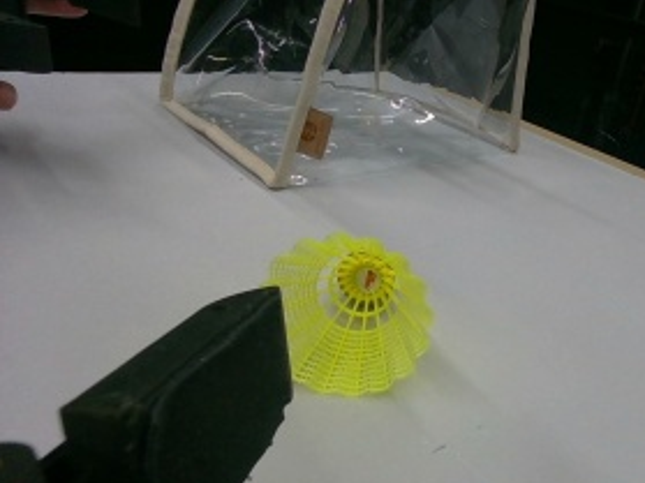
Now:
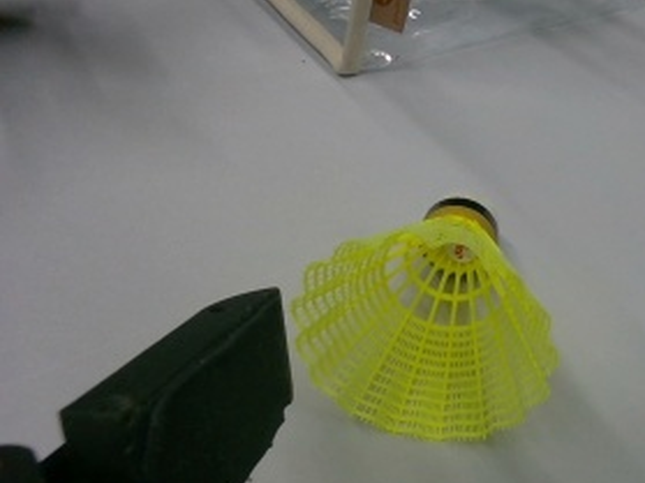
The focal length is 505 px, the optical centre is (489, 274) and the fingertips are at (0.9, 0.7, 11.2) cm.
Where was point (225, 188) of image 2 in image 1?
[180, 254]
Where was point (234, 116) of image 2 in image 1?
[185, 211]
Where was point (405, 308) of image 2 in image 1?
[329, 318]
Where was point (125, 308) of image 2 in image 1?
[103, 330]
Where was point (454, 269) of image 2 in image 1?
[363, 298]
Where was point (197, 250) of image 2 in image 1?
[159, 291]
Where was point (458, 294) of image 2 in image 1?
[367, 312]
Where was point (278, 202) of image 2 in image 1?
[224, 263]
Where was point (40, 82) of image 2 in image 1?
[17, 182]
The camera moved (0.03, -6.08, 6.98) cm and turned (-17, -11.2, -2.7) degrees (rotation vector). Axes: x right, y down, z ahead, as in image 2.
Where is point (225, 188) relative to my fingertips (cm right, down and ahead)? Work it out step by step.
In image 1: (180, 254)
Lens distortion: small
Corrected for the turn = (180, 254) rotated by (17, 11.2, 2.7) degrees = (294, 94)
Parallax in y = 94 - 188 = -94 px
Pixels from centre = 94 - 274 = -180 px
Depth = (focal length * move down - pixels from centre * move ahead) / parallax = (505 * (-6.08) - (-180) * 6.98) / (-94) = (-3070.4 - (-1256.4)) / (-94) = -1814 / (-94) = 19.3 cm
Right of the camera = (x - centre x) * depth / focal length = (225 - 489) * 19.3 / 505 = -10.1 cm
Down from the camera = (y - centre y) * depth / focal length = (188 - 274) * 19.3 / 505 = -3.3 cm
Offset = (right, down, depth) - fingertips = (-10.1, -3.3, 19.3) - (0.9, 0.7, 11.2) = (-11.0, -4.0, 8.1) cm
Is that point where the fingertips would close? no
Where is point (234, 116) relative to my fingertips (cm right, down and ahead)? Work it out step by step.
In image 1: (185, 211)
Lens distortion: small
Corrected for the turn = (185, 211) rotated by (17, 11.2, 2.7) degrees = (295, 49)
Parallax in y = 49 - 116 = -67 px
Pixels from centre = 49 - 274 = -225 px
Depth = (focal length * move down - pixels from centre * move ahead) / parallax = (505 * (-6.08) - (-225) * 6.98) / (-67) = (-3070.4 - (-1570.5)) / (-67) = -1499.9 / (-67) = 22.4 cm
Right of the camera = (x - centre x) * depth / focal length = (234 - 489) * 22.4 / 505 = -11.3 cm
Down from the camera = (y - centre y) * depth / focal length = (116 - 274) * 22.4 / 505 = -7.0 cm
Offset = (right, down, depth) - fingertips = (-11.3, -7.0, 22.4) - (0.9, 0.7, 11.2) = (-12.2, -7.7, 11.2) cm
Is that point where the fingertips would close? no
